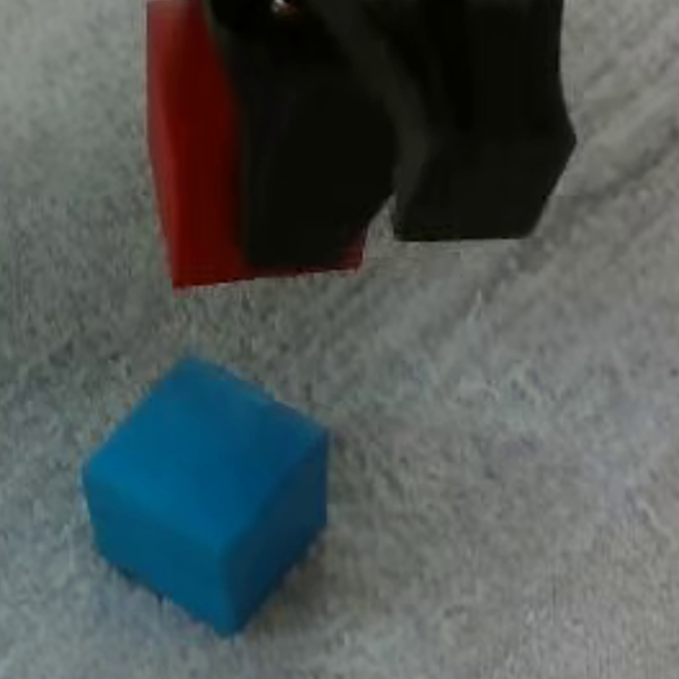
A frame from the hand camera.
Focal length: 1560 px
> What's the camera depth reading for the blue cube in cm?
35.0
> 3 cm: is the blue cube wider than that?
yes
